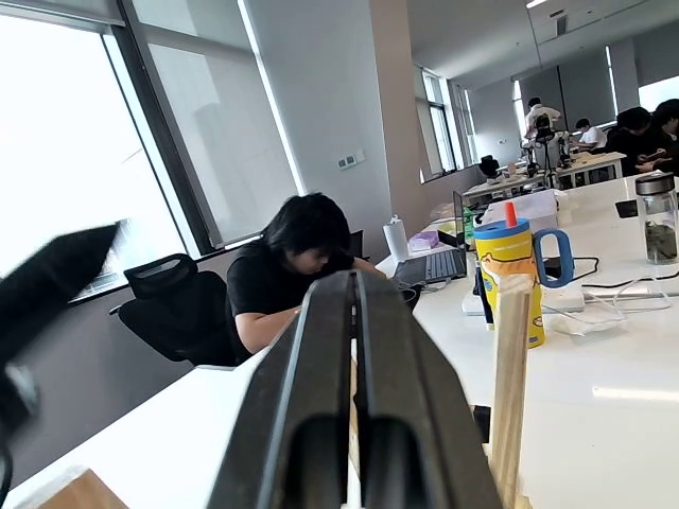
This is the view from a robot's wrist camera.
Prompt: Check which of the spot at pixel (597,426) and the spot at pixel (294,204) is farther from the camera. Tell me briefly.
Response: The spot at pixel (294,204) is farther.

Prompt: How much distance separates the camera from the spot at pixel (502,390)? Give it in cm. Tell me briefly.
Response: The depth is 13.3 centimetres.

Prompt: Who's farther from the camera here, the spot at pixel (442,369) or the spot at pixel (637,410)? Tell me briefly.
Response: It's the spot at pixel (637,410).

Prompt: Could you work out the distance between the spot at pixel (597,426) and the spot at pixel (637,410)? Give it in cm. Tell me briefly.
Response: Looks like 5.0 centimetres.

